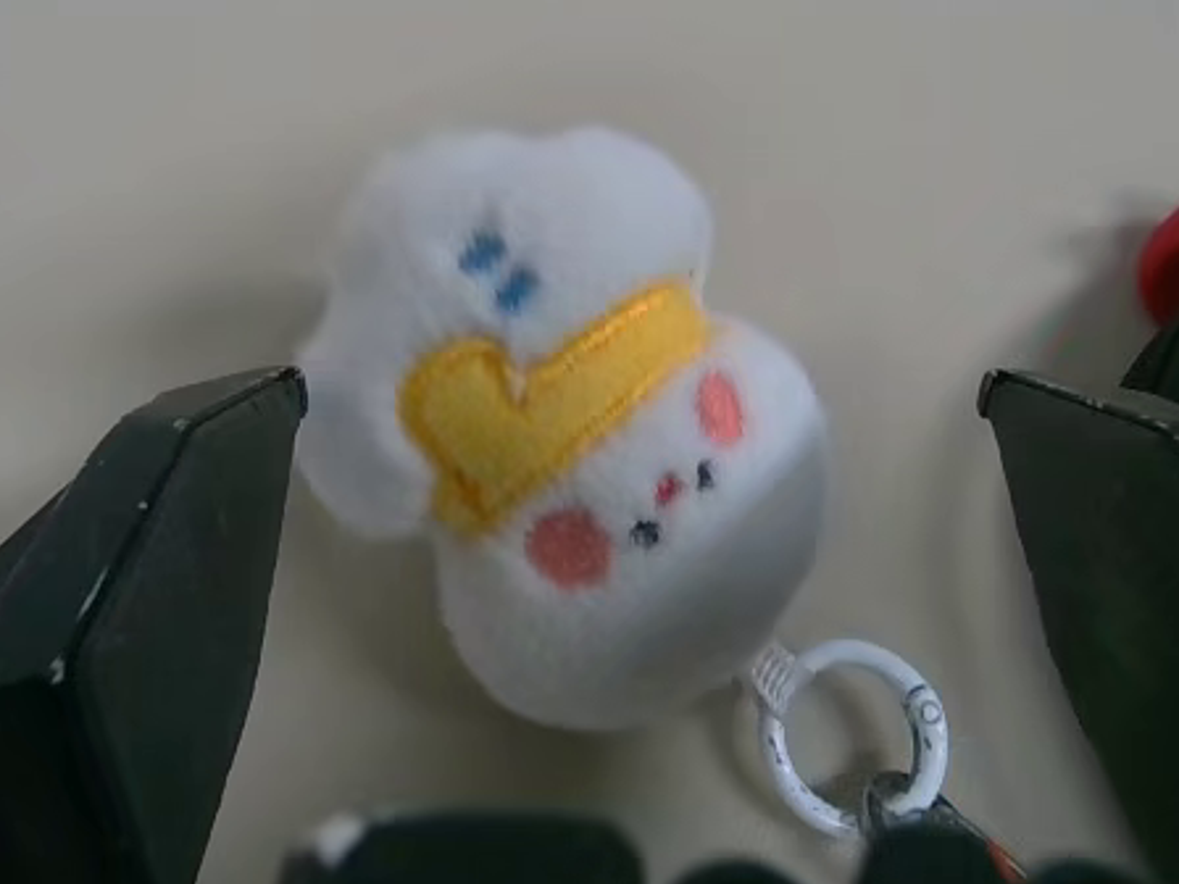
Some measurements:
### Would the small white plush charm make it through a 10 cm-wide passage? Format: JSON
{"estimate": true}

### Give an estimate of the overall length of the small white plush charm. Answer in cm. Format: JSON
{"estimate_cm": 6.8}

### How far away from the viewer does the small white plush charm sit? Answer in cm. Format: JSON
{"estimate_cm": 10.7}

